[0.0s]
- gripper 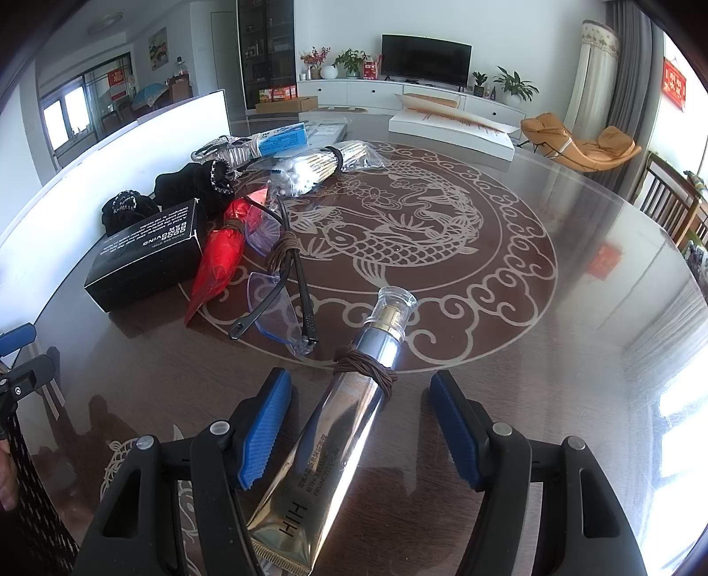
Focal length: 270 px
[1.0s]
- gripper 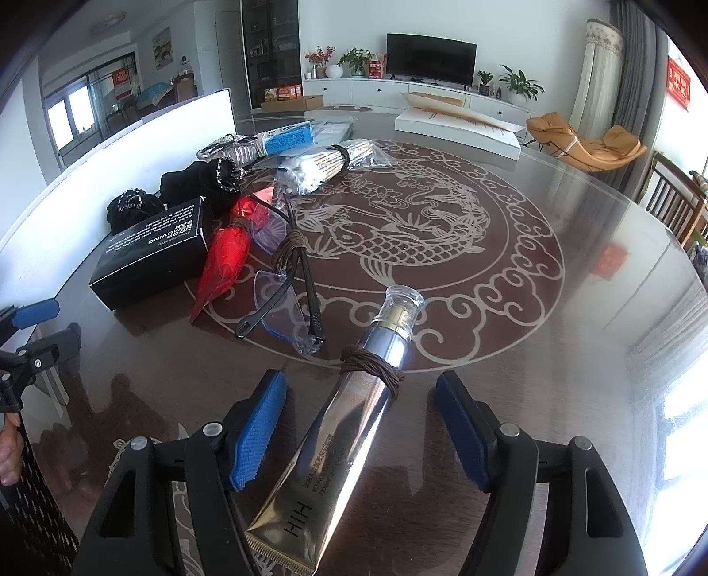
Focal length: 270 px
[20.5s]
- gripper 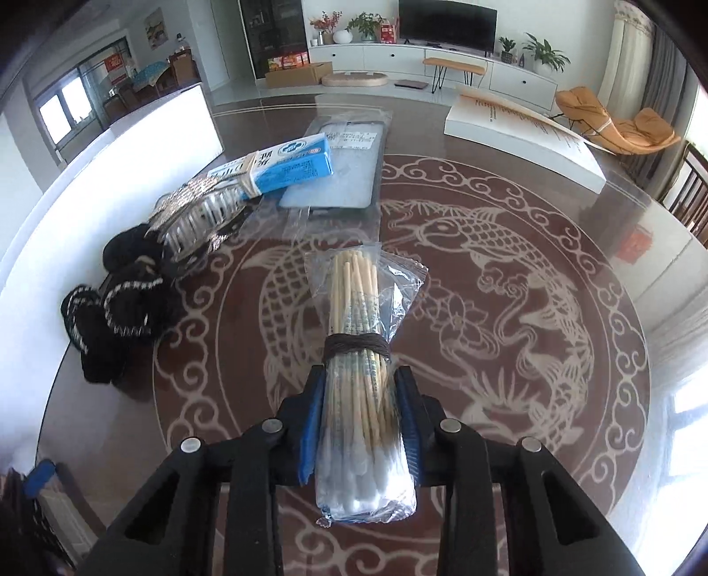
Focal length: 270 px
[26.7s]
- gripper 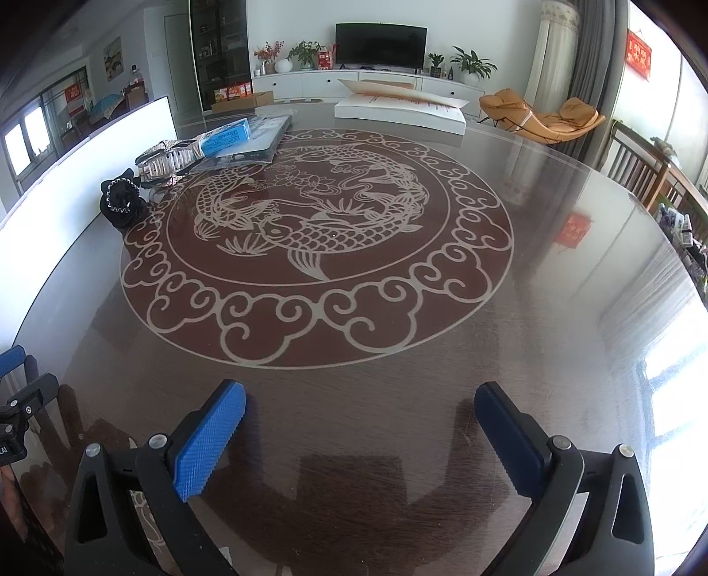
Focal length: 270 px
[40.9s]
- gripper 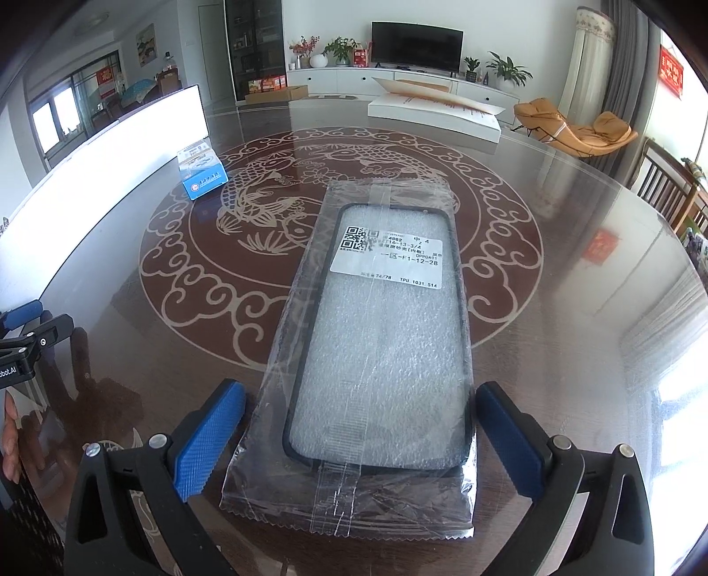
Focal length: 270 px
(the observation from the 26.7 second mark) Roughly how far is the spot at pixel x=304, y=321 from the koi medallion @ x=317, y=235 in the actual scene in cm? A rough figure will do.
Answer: 7cm
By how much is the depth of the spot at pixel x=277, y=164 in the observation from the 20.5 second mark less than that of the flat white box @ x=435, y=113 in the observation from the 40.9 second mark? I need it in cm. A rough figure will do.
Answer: 14cm
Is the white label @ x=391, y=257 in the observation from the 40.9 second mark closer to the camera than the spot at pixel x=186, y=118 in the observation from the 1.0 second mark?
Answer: Yes
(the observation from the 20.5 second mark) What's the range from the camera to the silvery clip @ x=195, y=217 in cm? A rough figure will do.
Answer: 16cm
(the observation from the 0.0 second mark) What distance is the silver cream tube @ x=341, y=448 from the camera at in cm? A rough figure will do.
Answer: 9cm
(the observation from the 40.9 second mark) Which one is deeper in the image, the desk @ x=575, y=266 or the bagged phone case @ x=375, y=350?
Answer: The desk
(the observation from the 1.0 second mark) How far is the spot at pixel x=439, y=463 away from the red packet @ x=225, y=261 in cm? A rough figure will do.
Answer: 15cm
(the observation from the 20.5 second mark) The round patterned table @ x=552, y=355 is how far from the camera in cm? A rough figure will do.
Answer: 13cm
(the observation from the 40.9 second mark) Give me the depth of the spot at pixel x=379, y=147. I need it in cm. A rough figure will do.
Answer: 27cm
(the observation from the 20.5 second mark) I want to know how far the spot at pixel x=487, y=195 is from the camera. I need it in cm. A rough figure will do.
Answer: 20cm
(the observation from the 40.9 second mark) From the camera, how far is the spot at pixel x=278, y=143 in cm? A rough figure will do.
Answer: 28cm
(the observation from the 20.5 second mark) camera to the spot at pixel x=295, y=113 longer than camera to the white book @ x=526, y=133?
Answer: Yes
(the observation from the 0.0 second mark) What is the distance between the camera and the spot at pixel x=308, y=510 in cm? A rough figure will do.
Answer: 7cm
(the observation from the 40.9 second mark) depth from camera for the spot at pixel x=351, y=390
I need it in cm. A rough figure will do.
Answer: 11cm
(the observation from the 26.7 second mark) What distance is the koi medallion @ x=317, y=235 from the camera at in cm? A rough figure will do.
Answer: 18cm
